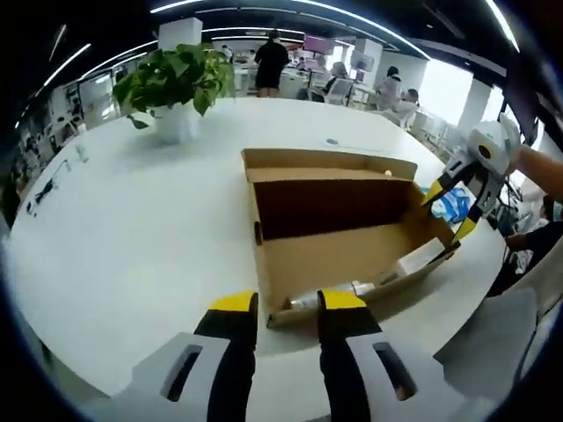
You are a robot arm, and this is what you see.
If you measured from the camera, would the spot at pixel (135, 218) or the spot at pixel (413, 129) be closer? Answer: The spot at pixel (135, 218)
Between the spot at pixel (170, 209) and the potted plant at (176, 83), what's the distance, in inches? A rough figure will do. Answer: 12 inches
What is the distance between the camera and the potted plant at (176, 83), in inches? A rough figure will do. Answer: 12 inches
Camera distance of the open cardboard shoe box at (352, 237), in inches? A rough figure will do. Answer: 11 inches
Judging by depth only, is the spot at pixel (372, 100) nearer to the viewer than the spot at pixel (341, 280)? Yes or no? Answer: No
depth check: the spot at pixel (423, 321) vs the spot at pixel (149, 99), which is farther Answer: The spot at pixel (149, 99)
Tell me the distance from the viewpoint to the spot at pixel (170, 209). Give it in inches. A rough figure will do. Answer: 11 inches
